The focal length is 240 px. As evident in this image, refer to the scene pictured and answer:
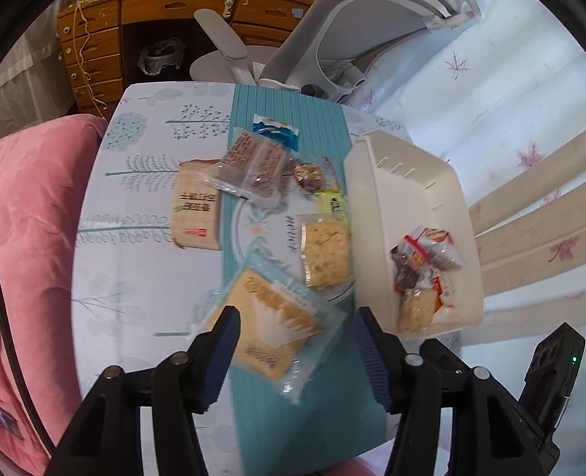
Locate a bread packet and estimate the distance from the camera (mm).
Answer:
(197, 216), 280 mm

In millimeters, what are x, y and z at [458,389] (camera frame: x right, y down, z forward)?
(57, 51, 57)

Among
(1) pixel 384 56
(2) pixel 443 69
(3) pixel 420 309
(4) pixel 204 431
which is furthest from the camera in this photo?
(1) pixel 384 56

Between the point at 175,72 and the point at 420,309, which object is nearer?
the point at 420,309

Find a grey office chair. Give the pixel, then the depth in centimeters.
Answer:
(335, 50), 48.1 centimeters

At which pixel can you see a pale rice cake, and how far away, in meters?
[327,252], 0.298 meters

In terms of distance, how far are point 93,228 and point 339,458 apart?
46.9 centimetres

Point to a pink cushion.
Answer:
(27, 220)

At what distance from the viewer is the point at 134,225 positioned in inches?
10.27

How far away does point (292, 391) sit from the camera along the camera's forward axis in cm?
26.1

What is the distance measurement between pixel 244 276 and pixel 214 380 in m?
0.206

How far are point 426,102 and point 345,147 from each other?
0.900ft

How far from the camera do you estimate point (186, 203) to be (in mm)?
279

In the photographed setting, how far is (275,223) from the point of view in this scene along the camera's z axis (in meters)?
0.330

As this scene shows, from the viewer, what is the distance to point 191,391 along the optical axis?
60mm

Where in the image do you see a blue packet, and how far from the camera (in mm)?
[276,131], 353 mm

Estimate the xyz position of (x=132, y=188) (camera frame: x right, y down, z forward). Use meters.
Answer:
(-0.216, -0.070, 0.273)

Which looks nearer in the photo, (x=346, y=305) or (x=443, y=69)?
(x=346, y=305)

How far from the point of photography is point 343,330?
1.025 feet

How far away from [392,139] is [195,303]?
386 millimetres

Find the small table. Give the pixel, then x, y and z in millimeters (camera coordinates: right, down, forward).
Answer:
(137,283), at (-183, 51, 242)

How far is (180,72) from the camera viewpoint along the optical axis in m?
1.075

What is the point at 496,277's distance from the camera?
1.075 feet
